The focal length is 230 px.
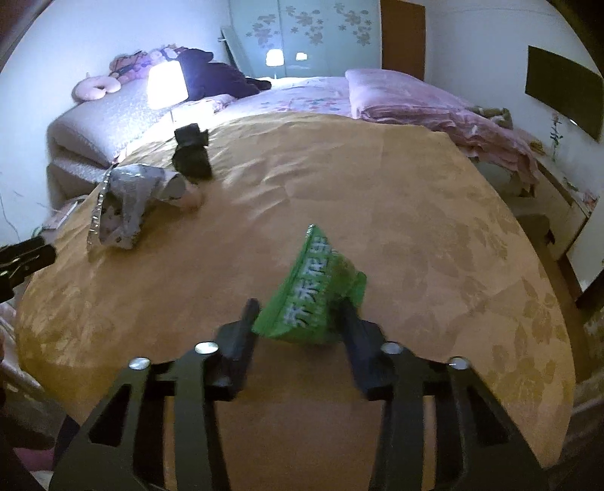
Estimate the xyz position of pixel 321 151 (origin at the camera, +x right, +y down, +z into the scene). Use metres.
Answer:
(0.025, -0.115, 0.258)

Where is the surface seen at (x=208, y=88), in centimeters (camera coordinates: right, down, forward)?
(-62.5, -107.6, 120.9)

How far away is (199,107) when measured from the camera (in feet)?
3.341

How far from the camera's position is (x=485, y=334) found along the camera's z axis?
0.337 ft

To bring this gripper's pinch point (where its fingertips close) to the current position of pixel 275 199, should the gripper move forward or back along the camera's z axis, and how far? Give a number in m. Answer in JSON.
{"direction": "forward", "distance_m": 0.068}

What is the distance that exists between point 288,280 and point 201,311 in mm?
65

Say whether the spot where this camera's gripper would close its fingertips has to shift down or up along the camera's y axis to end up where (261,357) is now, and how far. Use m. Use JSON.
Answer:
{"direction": "down", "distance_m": 0.021}

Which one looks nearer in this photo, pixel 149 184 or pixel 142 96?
pixel 149 184

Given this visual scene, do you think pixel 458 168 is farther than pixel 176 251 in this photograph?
Yes

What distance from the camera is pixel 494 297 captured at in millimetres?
119

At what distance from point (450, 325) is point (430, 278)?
35 mm

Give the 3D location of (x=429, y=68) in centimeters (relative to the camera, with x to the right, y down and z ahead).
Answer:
(215.2, -300.2, 253.6)

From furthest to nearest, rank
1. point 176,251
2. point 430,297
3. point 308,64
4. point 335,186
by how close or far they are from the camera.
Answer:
point 308,64 → point 335,186 → point 176,251 → point 430,297

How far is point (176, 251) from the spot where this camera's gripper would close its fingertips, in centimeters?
11.0

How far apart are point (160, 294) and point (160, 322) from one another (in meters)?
0.022

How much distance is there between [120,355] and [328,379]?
131mm

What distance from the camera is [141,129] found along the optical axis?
0.906 m

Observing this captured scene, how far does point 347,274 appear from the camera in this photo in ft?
0.390

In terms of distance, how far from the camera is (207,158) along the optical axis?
0.233 meters

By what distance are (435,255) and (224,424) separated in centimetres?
17.0

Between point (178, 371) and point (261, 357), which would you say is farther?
point (261, 357)

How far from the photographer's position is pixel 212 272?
0.149 m

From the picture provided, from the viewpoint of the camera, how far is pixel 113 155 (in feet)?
2.509

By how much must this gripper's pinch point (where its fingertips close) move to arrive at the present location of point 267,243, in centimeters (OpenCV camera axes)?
(-2.4, -4.0, 3.5)

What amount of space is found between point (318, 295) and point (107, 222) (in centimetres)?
19.6

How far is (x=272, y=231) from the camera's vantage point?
17.2 centimetres

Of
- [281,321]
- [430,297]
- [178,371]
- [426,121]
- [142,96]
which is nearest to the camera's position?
[178,371]
